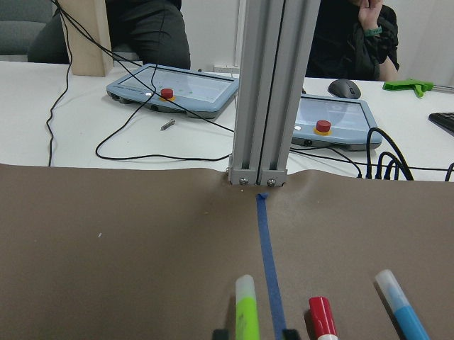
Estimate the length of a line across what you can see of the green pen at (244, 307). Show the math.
True size: about 1.5 cm
Edge pixels: (235, 307), (256, 307)
Size in the image = 256 - 235 = 21 px
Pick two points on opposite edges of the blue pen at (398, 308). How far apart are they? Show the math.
True size: about 1.5 cm
Edge pixels: (393, 312), (409, 303)
Size in the image = sqrt((409 - 393)^2 + (312 - 303)^2) = 18 px
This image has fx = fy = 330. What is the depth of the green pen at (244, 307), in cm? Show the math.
Depth = focal length * true size / size in the image = 330 * 1.5 / 21 = 23.6 cm
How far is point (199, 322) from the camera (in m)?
0.251
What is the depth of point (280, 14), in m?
0.284
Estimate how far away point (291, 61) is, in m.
0.312
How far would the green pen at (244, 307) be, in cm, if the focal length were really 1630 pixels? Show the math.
Depth = focal length * true size / size in the image = 1630 * 1.5 / 21 = 116.4 cm
